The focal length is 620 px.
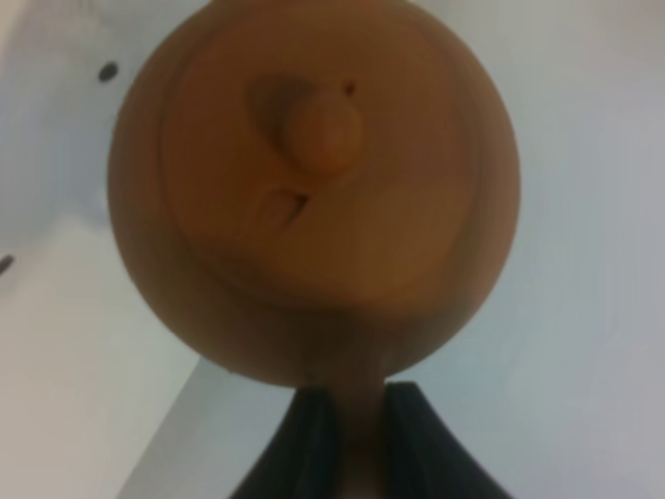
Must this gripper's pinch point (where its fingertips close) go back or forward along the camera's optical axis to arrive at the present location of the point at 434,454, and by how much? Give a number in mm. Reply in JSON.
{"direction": "back", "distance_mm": 31}

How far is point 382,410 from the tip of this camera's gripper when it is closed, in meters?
0.01

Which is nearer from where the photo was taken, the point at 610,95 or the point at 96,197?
the point at 96,197

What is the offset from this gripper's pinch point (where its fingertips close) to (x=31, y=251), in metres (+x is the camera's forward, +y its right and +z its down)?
(0.117, -0.116, -0.031)

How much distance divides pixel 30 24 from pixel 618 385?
16.95 inches

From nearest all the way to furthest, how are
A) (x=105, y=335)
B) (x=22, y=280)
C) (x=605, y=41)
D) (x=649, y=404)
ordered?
1. (x=22, y=280)
2. (x=105, y=335)
3. (x=605, y=41)
4. (x=649, y=404)

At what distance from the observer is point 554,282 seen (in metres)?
0.45

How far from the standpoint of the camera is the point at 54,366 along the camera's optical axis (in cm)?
28.9

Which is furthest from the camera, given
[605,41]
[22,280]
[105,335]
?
[605,41]

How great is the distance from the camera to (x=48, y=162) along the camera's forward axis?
221 millimetres

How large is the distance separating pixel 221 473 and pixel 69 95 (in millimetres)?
307

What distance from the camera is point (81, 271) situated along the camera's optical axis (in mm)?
269

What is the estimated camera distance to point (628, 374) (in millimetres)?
452

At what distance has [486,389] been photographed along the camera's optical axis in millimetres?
474

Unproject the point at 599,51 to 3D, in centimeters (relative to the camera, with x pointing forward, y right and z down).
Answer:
(41.1, 17.5, -13.1)

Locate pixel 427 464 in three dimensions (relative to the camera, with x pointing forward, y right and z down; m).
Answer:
(0.087, 0.013, 0.029)

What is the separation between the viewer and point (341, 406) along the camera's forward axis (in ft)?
0.36

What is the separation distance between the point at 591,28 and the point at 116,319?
0.34m

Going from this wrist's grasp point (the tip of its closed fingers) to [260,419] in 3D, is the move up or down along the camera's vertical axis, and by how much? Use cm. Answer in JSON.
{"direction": "down", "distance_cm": 8.5}

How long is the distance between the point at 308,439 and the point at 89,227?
19.4cm

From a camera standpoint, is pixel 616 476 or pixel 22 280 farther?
pixel 616 476

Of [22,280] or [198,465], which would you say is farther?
[198,465]

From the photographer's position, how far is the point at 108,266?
0.930 feet

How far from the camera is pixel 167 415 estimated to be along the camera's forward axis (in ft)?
1.41

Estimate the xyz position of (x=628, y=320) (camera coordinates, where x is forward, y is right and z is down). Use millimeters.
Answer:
(445, 210, 48)

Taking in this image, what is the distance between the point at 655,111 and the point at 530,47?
0.297ft

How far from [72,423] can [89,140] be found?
16.8 centimetres
